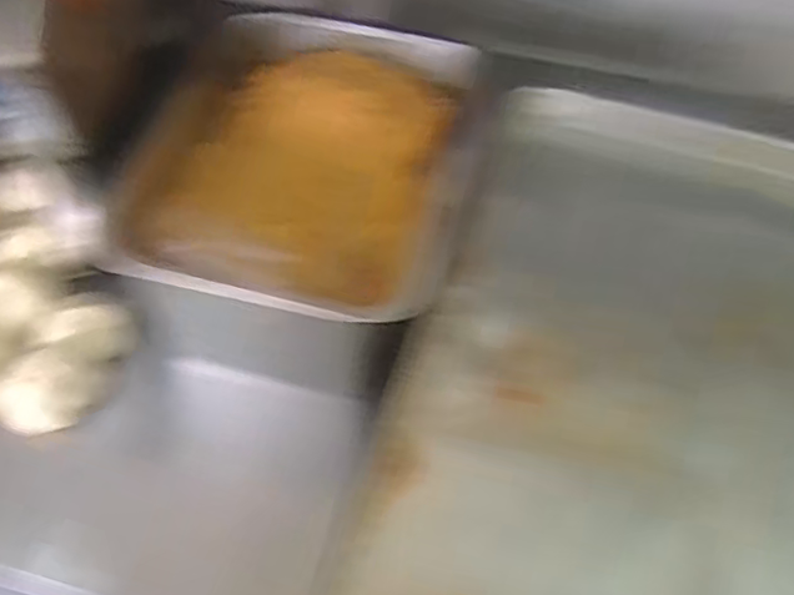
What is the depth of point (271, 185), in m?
0.576
